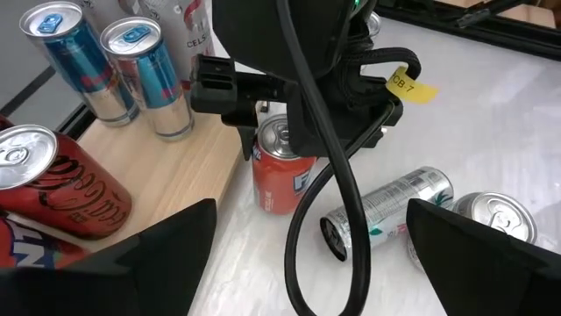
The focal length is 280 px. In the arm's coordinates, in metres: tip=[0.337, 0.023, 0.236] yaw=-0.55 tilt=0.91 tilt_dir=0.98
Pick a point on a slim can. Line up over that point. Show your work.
Slim can: pixel (133, 44)
Where the gripper would land: (280, 294)
Offset right in the picture: about -0.139 m
Offset up in the picture: about 0.177 m
Picture right, in the arm's axes = (cos(yaw), sin(yaw)) = (cos(-0.55), sin(-0.55)) = (0.853, -0.523)
Picture up, in the arm's axes = (-sin(yaw), cos(yaw)) = (0.523, 0.853)
Move = offset right * picture right + offset up * picture up = -0.139 * (0.853, -0.523) + 0.177 * (0.523, 0.853) = (-0.026, 0.224) m
Goal = tip + move = (0.337, 0.023) + (-0.026, 0.224) = (0.311, 0.247) m
Distance to move = sqrt((-0.026)^2 + 0.224^2) = 0.226 m
Lined up before the move (within 0.02 m)? 0.226 >= 0.02, so no
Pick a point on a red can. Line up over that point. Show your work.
Red can: pixel (59, 189)
Where the gripper would land: (280, 294)
Offset right in the picture: about -0.170 m
Offset up in the picture: about 0.049 m
Picture right, in the arm's axes = (cos(yaw), sin(yaw)) = (cos(-0.55), sin(-0.55)) = (0.853, -0.523)
Picture up, in the arm's axes = (-sin(yaw), cos(yaw)) = (0.523, 0.853)
Move = offset right * picture right + offset up * picture up = -0.170 * (0.853, -0.523) + 0.049 * (0.523, 0.853) = (-0.119, 0.131) m
Goal = tip + move = (0.337, 0.023) + (-0.119, 0.131) = (0.218, 0.154) m
Distance to move = sqrt((-0.119)^2 + 0.131^2) = 0.177 m
Lined up before the move (within 0.02 m)? 0.177 >= 0.02, so no
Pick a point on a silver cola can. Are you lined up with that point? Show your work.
Silver cola can: pixel (425, 184)
Where the gripper would land: (280, 294)
Offset right in the picture: about 0.166 m
Offset up in the picture: about 0.109 m
Picture right, in the arm's axes = (cos(yaw), sin(yaw)) = (cos(-0.55), sin(-0.55)) = (0.853, -0.523)
Picture up, in the arm's axes = (-sin(yaw), cos(yaw)) = (0.523, 0.853)
Move = offset right * picture right + offset up * picture up = 0.166 * (0.853, -0.523) + 0.109 * (0.523, 0.853) = (0.199, 0.006) m
Goal = tip + move = (0.337, 0.023) + (0.199, 0.006) = (0.536, 0.029) m
Distance to move = sqrt(0.199^2 + 0.006^2) = 0.199 m
Lined up (within 0.02 m)? 0.199 >= 0.02, so no
